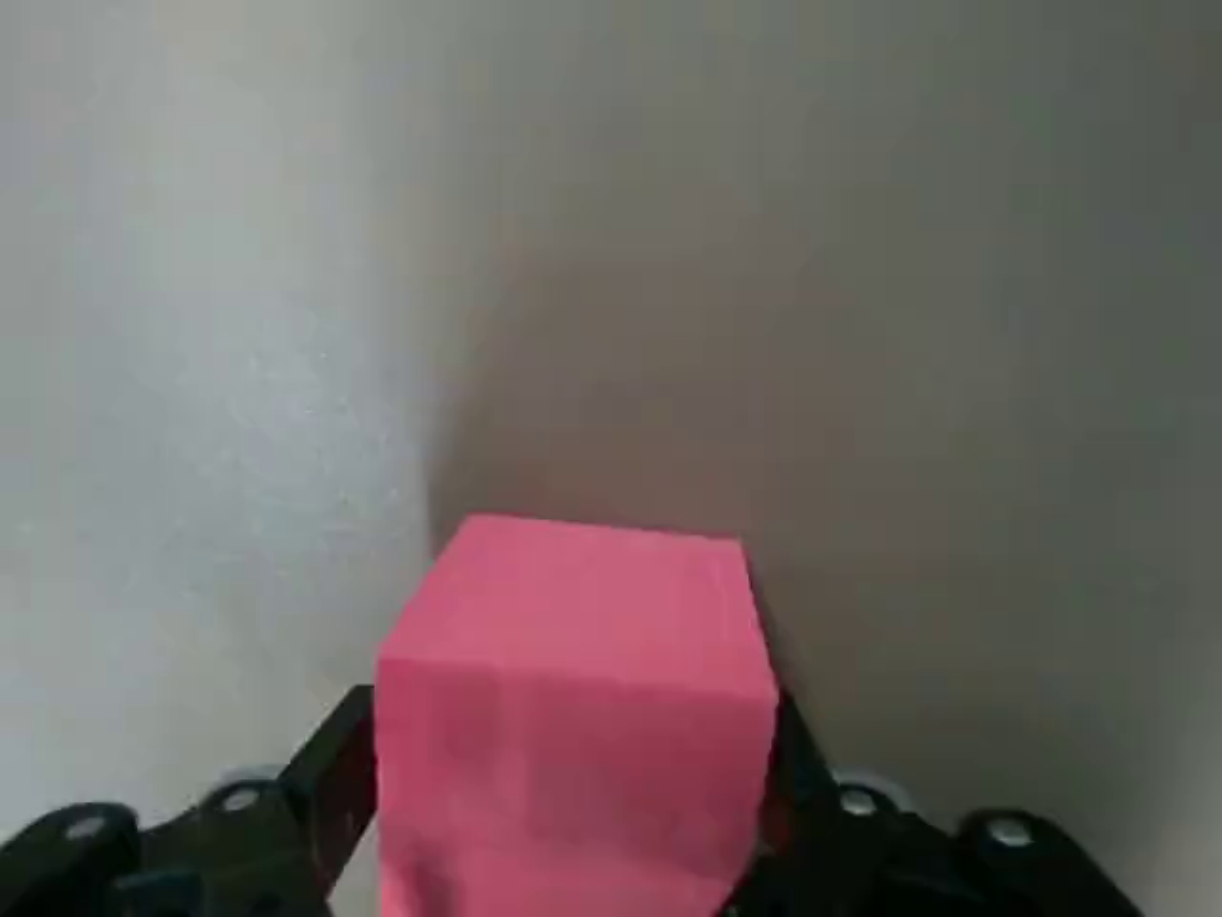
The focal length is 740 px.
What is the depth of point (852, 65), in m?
0.13
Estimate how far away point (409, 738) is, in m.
0.11
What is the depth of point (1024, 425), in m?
0.15
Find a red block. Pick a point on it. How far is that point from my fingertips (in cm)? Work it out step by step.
Where the fingertips would meet: at (575, 709), depth ~ 15.6 cm
Red block: at (575, 702), depth ~ 10.6 cm
Forward = object depth - fingertip depth = 10.6 - 15.6 = -5.0 cm
Right of the fingertips ~ 0.3 cm
Down from the fingertips ~ -1.7 cm
Total distance = sqrt(forward**2 + right**2 + down**2) = sqrt((-5.0)**2 + 0.3**2 + (-1.7)**2) = 5.3 cm
